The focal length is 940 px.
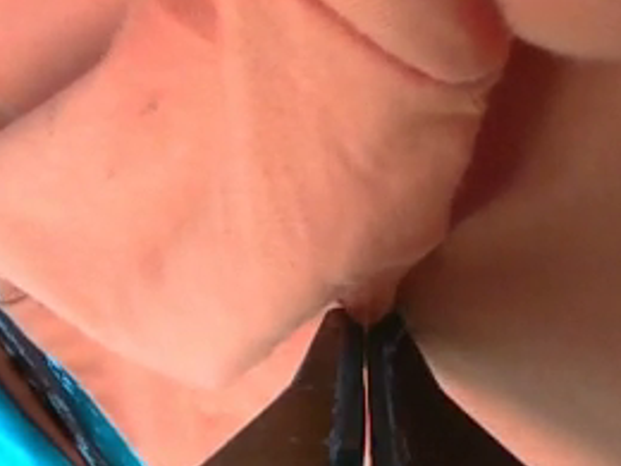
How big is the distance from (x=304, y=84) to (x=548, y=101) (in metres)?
0.029

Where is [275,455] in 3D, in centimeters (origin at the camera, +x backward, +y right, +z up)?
(-8.9, -0.3, -2.1)

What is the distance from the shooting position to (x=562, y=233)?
4.14 inches

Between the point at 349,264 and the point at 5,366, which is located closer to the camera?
the point at 349,264

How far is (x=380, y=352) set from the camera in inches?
4.80

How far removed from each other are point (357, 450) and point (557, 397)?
0.153 ft

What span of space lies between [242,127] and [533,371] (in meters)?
0.051

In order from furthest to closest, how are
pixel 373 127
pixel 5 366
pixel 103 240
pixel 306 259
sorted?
1. pixel 5 366
2. pixel 103 240
3. pixel 306 259
4. pixel 373 127

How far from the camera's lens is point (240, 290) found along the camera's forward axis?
144 millimetres

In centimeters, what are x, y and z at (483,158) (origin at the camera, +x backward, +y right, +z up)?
(-10.9, 2.0, 0.9)

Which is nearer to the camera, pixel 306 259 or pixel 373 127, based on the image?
pixel 373 127

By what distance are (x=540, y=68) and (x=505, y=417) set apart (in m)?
0.064

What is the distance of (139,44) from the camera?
137mm

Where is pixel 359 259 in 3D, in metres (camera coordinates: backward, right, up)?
(-0.121, 0.006, -0.003)

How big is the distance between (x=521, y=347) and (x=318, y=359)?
28mm

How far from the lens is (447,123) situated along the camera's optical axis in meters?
0.102

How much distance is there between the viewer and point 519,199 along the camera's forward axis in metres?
0.108

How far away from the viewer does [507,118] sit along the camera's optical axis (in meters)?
0.101

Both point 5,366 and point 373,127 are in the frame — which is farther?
point 5,366

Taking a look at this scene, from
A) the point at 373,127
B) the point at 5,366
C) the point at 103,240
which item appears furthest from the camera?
the point at 5,366

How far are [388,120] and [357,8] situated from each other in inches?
0.52

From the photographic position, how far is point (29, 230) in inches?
6.99

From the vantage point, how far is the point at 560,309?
0.114 metres
